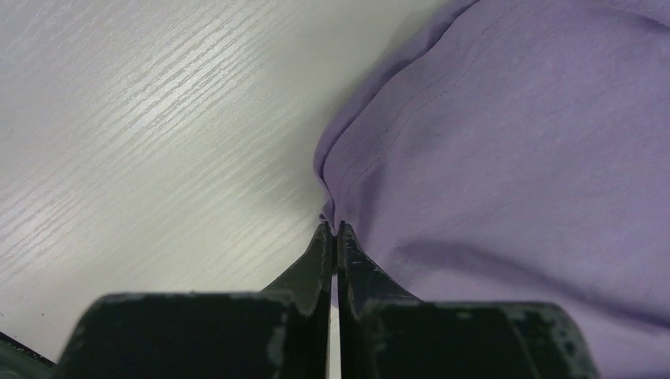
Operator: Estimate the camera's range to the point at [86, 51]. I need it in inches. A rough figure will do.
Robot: 5 in.
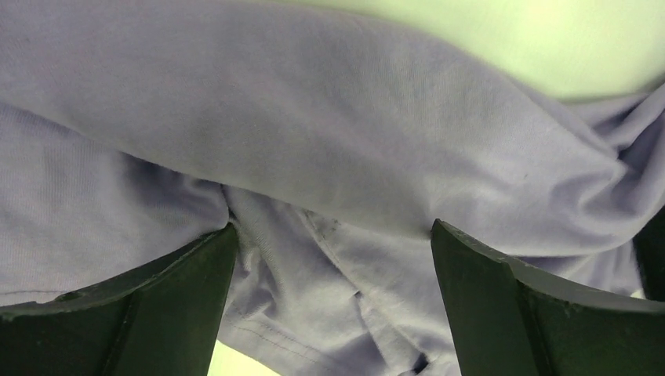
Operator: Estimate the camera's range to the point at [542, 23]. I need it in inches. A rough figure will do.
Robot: 6 in.
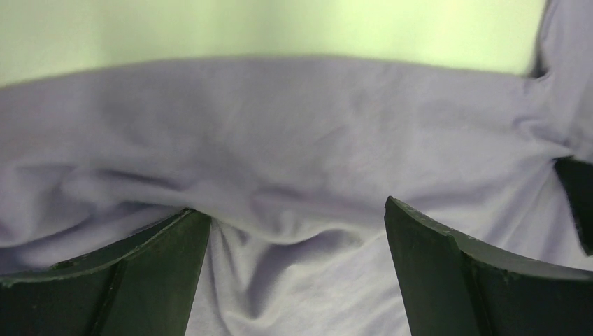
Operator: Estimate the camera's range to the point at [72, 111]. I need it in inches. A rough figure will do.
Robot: 5 in.
